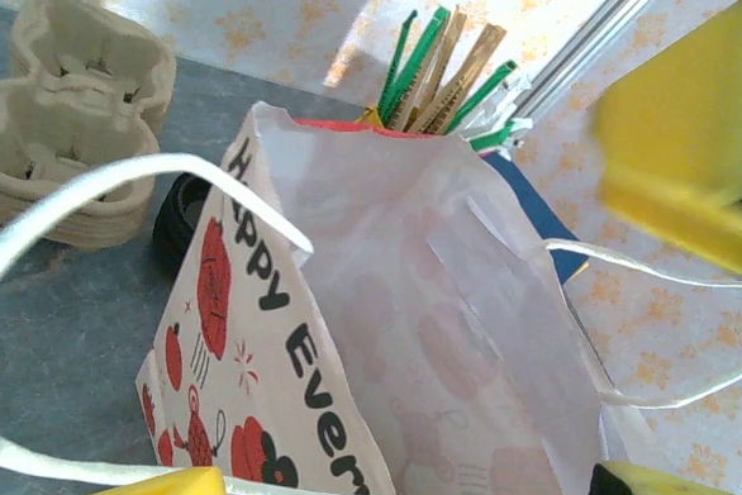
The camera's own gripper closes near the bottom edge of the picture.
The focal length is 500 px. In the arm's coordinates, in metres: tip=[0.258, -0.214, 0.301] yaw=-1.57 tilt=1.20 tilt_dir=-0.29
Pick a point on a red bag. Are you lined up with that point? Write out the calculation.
Red bag: pixel (255, 419)
Going straight down, the gripper lands: below the picture
Error right in the picture ~ -0.002 m
Error up in the picture ~ 0.047 m
Picture right, in the arm's axes = (cos(yaw), sin(yaw)) = (cos(-1.57), sin(-1.57)) = (0.001, -1.000)
Picture up, in the arm's axes = (-sin(yaw), cos(yaw)) = (1.000, 0.001)
Move = error right * picture right + error up * picture up = -0.002 * (0.001, -1.000) + 0.047 * (1.000, 0.001) = (0.047, 0.002) m
Target = tip + move = (0.258, -0.214) + (0.047, 0.002) = (0.305, -0.212) m
Length of the move = sqrt(0.047**2 + 0.002**2) = 0.047 m
Lined up (within 0.02 m)? 0.047 >= 0.02, so no
